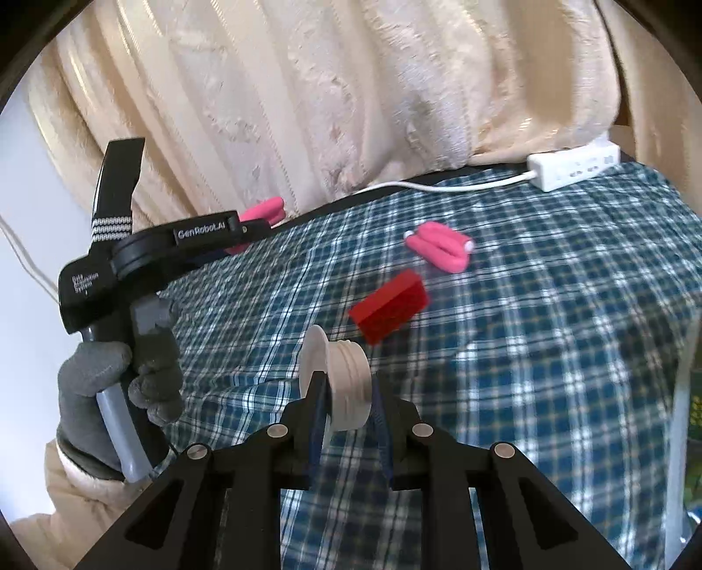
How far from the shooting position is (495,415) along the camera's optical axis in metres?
0.14

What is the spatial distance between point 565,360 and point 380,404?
0.14 m

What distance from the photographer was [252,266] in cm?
44.9

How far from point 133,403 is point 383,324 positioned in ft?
0.63

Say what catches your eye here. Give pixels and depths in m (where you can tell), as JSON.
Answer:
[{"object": "red block", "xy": [391, 305], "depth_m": 0.210}, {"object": "white spool", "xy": [340, 379], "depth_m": 0.121}, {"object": "plaid cloth", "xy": [549, 329], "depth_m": 0.160}, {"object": "power strip", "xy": [575, 167]}]

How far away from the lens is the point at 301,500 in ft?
0.51

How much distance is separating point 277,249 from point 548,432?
445 millimetres

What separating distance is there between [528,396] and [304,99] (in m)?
0.45

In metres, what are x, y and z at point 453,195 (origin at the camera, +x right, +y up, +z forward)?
(0.138, 0.155, 0.329)

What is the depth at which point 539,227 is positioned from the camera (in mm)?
225

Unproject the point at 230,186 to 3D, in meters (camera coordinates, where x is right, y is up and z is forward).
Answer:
(-0.235, 0.235, 0.443)

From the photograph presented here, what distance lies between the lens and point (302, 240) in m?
0.42

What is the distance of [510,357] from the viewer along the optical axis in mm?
163

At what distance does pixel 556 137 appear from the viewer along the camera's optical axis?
20.7 centimetres

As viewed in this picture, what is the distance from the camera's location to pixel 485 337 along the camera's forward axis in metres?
0.18

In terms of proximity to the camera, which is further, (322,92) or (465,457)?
(322,92)

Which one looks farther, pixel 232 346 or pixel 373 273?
pixel 232 346
